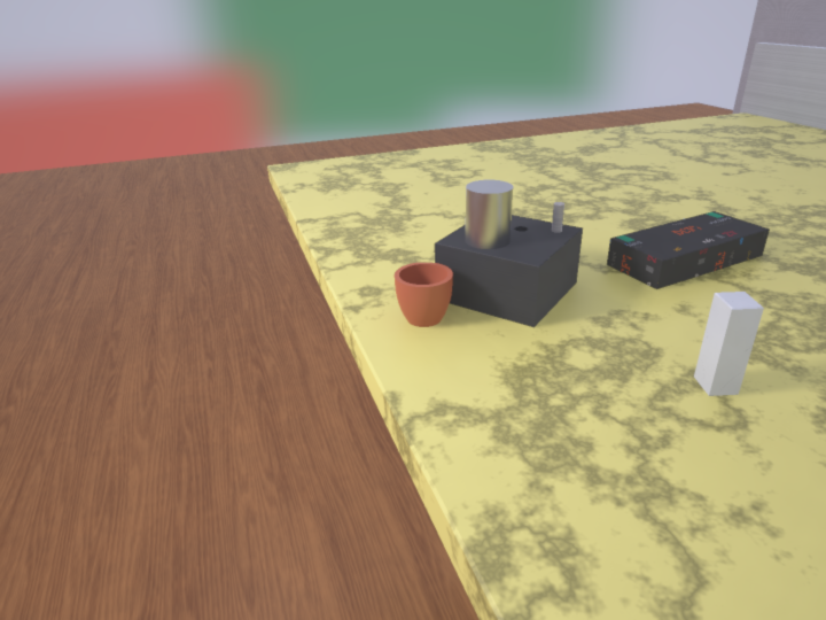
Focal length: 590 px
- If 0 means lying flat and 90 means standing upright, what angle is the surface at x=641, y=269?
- 90 degrees
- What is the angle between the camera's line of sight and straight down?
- 61 degrees
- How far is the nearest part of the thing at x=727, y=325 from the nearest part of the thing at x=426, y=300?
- 192 millimeters
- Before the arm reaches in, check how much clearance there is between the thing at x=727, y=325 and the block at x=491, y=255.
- 127 millimeters
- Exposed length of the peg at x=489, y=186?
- 49 millimeters
